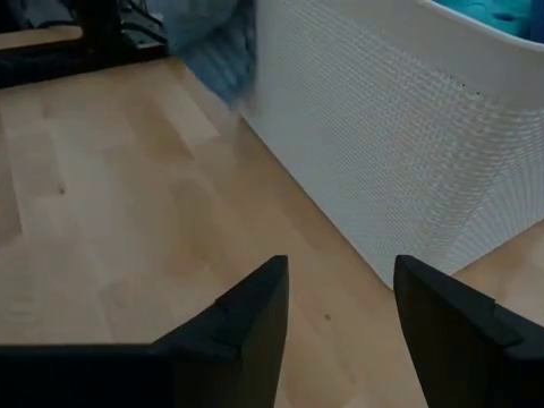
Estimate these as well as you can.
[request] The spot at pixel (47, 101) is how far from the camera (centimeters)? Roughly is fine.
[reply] 53 centimeters
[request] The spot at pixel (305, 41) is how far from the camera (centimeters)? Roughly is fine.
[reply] 27 centimeters
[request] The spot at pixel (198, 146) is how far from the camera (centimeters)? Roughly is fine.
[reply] 46 centimeters
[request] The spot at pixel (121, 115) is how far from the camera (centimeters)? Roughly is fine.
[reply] 51 centimeters
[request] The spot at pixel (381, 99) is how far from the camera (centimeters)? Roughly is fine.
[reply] 22 centimeters
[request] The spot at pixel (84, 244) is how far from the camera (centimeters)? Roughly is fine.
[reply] 36 centimeters
